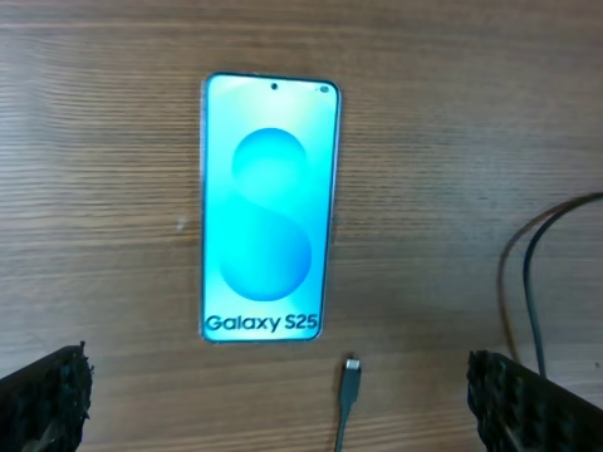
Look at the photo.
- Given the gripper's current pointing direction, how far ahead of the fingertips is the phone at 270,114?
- 0.143m
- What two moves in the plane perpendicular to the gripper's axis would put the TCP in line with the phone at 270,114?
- 0.008m to the left and 0.032m up
